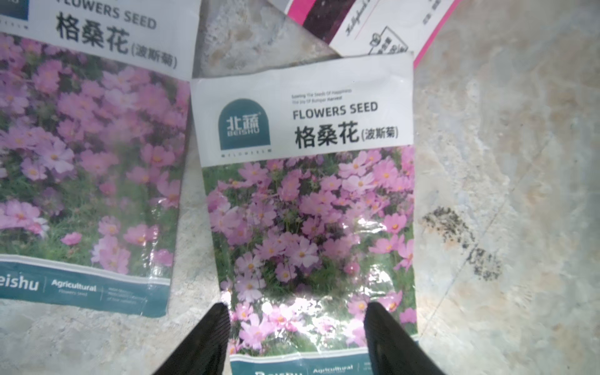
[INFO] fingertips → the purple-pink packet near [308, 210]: 2 inches.
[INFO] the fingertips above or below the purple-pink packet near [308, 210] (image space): Below.
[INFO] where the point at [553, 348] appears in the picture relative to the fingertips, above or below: Below.
